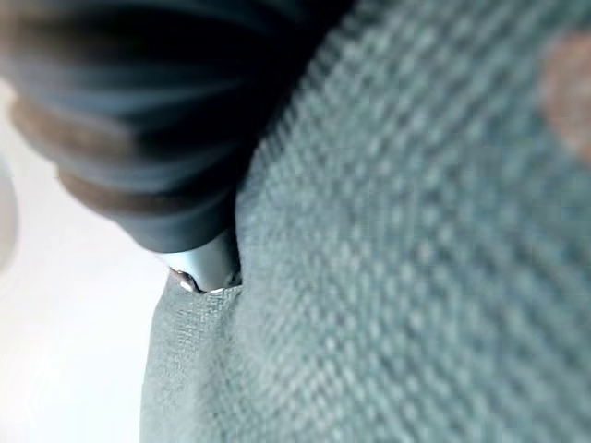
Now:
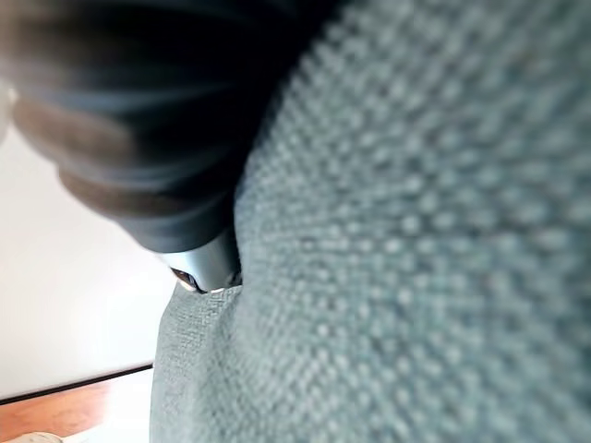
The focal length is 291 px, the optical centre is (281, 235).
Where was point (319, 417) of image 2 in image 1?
moved
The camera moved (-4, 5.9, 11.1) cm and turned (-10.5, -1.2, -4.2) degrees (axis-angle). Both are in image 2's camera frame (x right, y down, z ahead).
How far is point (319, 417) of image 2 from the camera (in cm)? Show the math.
Same point in image 1: it moved, so can't triangulate
Estimated depth ≈ 6.0 cm
